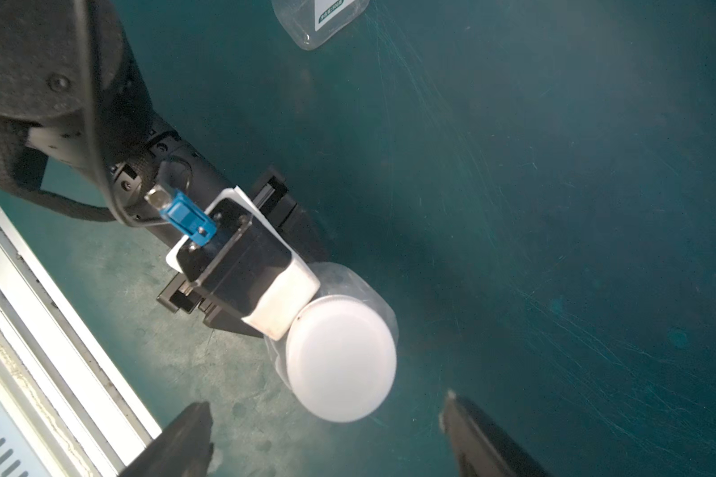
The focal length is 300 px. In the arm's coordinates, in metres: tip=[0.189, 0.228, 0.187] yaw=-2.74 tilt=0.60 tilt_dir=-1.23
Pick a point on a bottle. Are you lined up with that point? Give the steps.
Bottle: at (313, 19)
Spot straight below the gripper: (323, 399)
Offset right in the picture ≈ -0.007 m
Offset up in the picture ≈ 0.260 m
Picture right, in the arm's axes = (cos(yaw), sin(yaw)) = (cos(-2.74), sin(-2.74)) = (-0.920, -0.391)
Picture up, in the arm's axes = (-sin(yaw), cos(yaw)) = (0.391, -0.920)
Move = offset right × picture right + offset up × picture up = -0.007 × (-0.920, -0.391) + 0.260 × (0.391, -0.920) = (0.108, -0.236) m
Goal = tip + move = (0.189, 0.228) + (0.108, -0.236) = (0.297, -0.008) m
Distance to move = √(0.108² + (-0.236)²) = 0.260 m
Lined up (within 0.02 m)? 0.260 ≥ 0.02, so no
